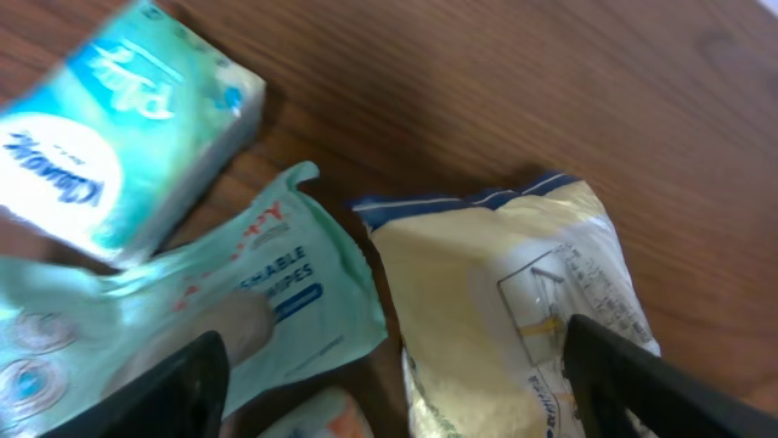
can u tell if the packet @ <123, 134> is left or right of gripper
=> left
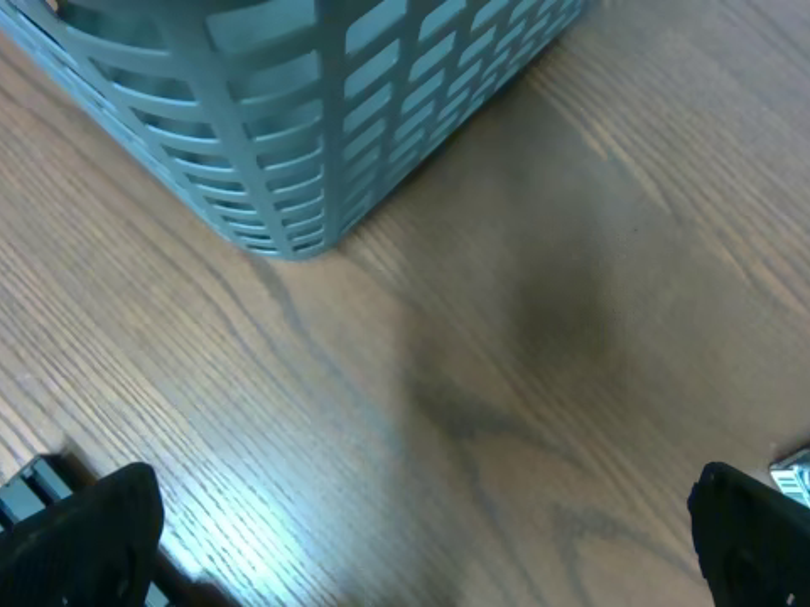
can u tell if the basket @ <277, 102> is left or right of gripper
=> left
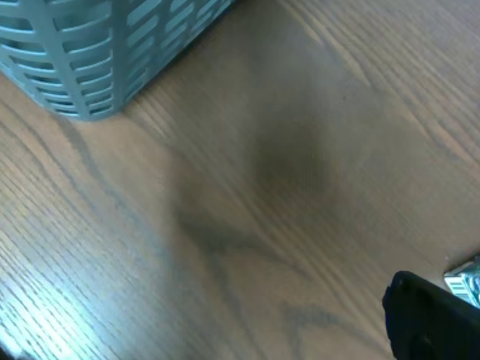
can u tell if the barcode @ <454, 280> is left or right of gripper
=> right
